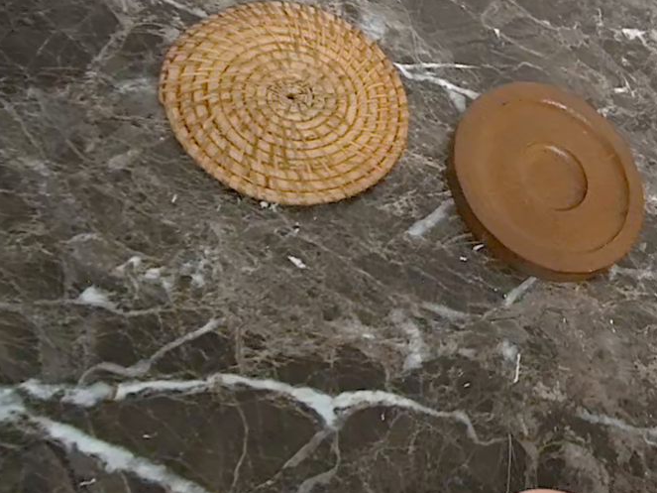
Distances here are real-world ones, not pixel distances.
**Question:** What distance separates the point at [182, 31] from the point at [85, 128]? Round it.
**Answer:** About 0.06 meters

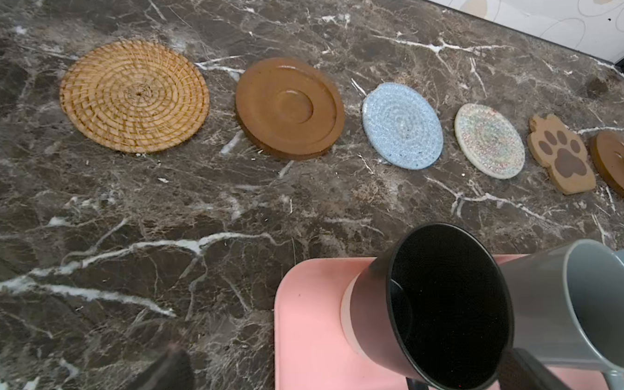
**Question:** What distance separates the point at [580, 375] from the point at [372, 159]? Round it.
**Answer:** About 0.30 meters

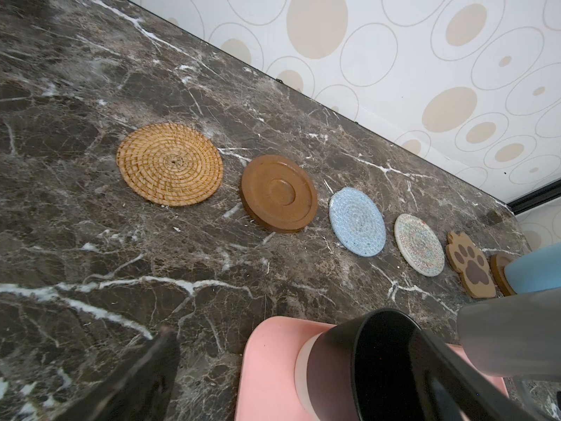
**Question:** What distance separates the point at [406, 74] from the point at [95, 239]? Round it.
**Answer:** About 0.55 meters

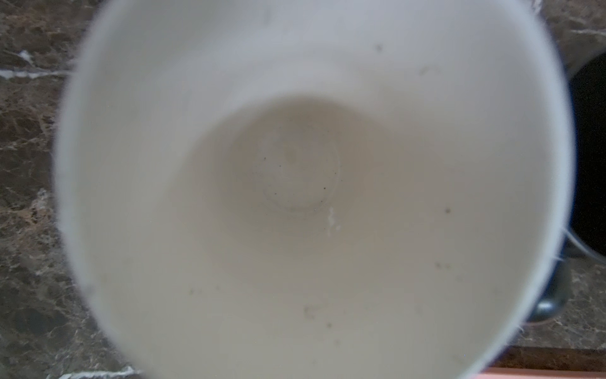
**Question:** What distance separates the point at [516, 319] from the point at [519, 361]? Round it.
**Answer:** About 0.24 meters

